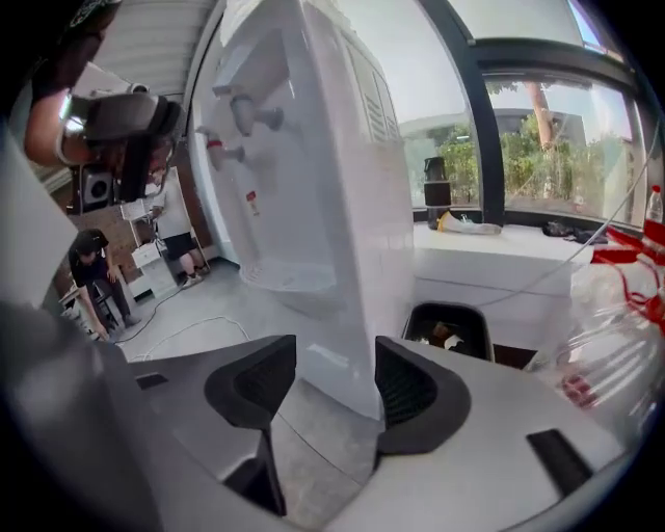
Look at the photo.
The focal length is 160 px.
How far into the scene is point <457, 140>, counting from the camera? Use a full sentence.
Measured from the camera, point <457, 140> is 0.426 m away.
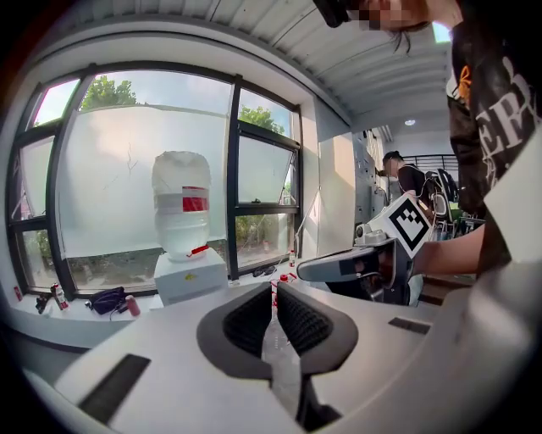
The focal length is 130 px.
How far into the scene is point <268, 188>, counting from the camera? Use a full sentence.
Measured from the camera, point <268, 188> is 1.426 m away.
